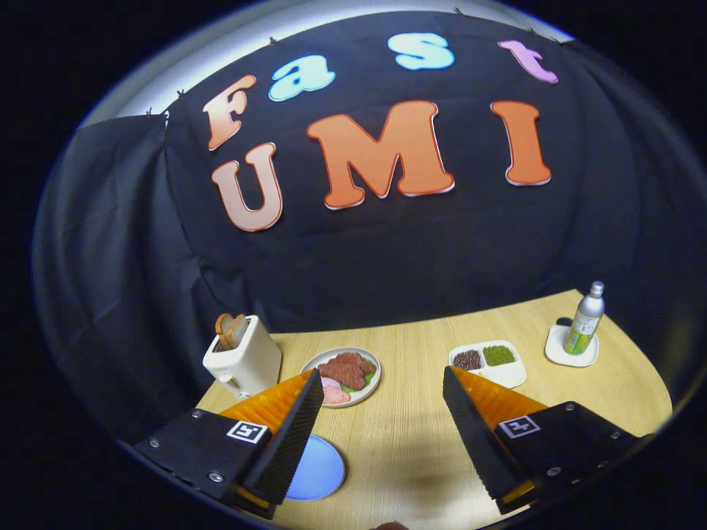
Q1. What's the depth to the white divided tray near (505, 375)?
A1. 36.1 cm

Q2. What's the depth to the small white square dish near (554, 351)?
A2. 35.8 cm

Q3. What's the depth to the silver-and-green bottle near (585, 319)?
A3. 27.9 cm

Q4. What's the depth to the point at (378, 169)?
A4. 59.8 cm

Q5. What's the depth to the round white plate near (378, 374)?
A5. 47.3 cm

Q6. What's the depth to the point at (314, 447)?
A6. 30.6 cm

